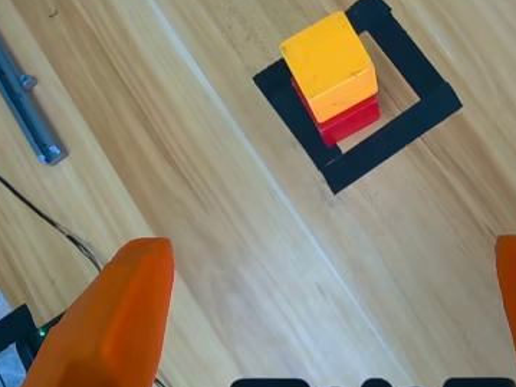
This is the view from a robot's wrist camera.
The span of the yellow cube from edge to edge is forty-one millimetres.
